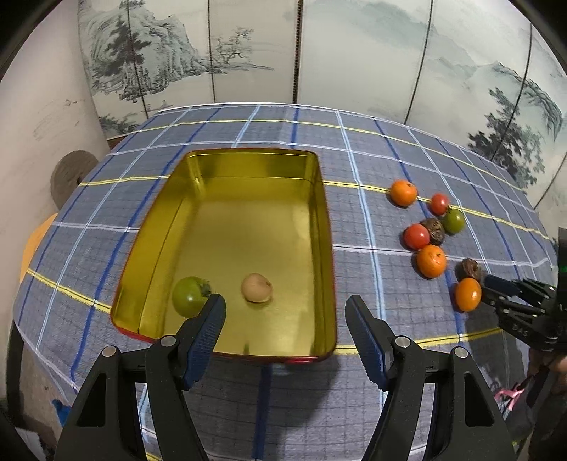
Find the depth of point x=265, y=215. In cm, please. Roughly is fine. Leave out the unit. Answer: 25
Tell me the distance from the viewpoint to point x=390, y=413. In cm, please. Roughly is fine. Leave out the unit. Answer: 4
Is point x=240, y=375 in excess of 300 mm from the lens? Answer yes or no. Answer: No
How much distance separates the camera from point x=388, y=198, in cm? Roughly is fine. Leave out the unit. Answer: 28
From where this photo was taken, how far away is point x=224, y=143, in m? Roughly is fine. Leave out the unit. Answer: 0.36
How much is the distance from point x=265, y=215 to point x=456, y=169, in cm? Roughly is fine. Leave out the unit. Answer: 46
